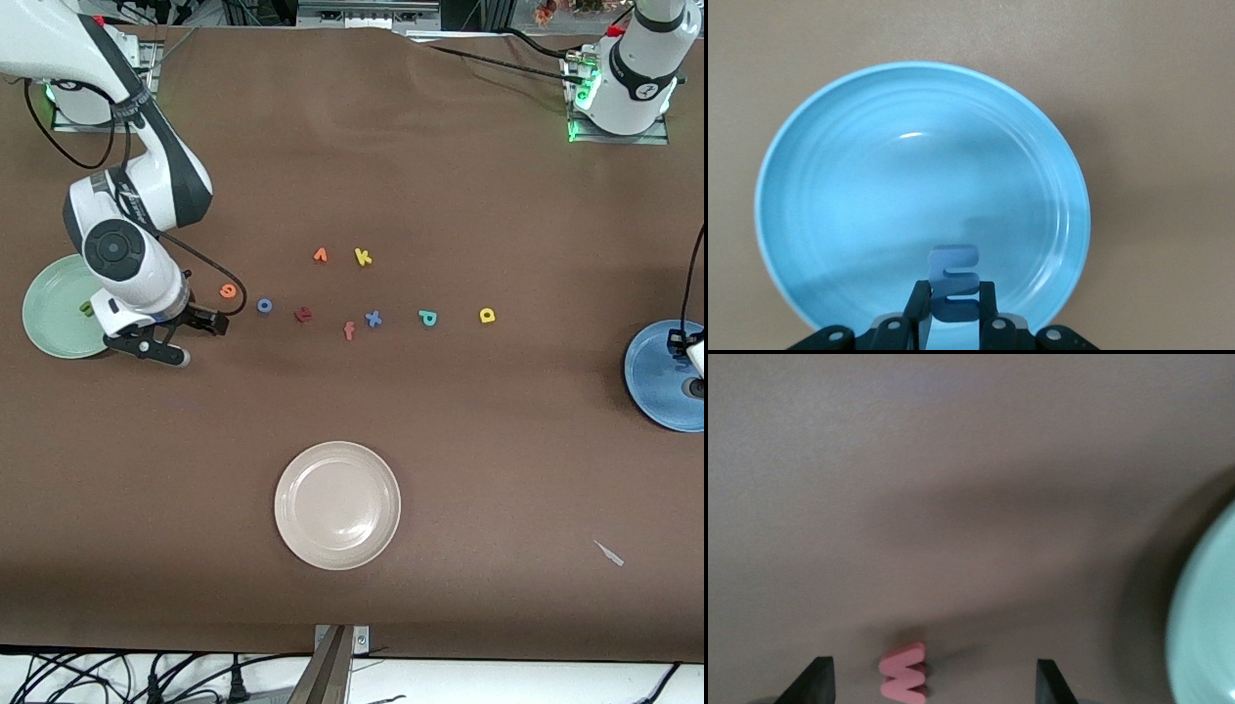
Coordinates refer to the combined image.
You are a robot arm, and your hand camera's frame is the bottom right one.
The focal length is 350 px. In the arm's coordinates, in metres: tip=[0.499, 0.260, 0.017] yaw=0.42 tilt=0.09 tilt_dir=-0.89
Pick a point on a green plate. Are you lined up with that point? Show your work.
Green plate: at (1216, 630)
Where the gripper would land: (939, 641)
Offset right in the picture ~ 0.151 m
Offset up in the picture ~ 0.007 m
Picture right, in the arm's axes = (cos(yaw), sin(yaw)) = (cos(0.42), sin(0.42)) = (0.913, 0.408)
Picture up, in the arm's axes = (-sin(yaw), cos(yaw)) = (-0.408, 0.913)
Move = offset right * picture right + offset up * picture up = 0.151 * (0.913, 0.408) + 0.007 * (-0.408, 0.913) = (0.135, 0.068) m
New position = tip + move = (0.499, 0.260) + (0.135, 0.068) = (0.634, 0.328) m
Distance to move = sqrt(0.135**2 + 0.068**2) = 0.151 m
Lined up (within 0.02 m)? 0.151 >= 0.02, so no
